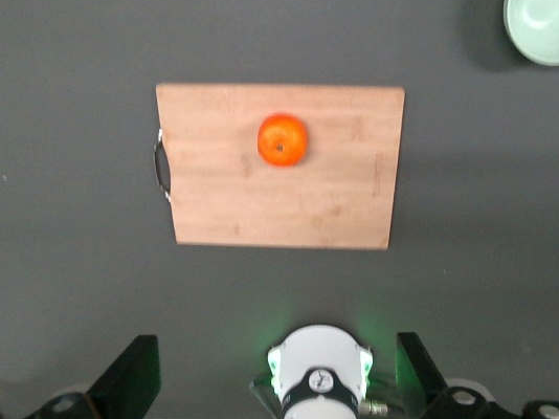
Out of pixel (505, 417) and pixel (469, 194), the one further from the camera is pixel (469, 194).
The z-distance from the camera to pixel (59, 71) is 0.56m.
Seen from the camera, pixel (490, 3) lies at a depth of 0.48m.
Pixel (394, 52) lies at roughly 0.51m from the camera.
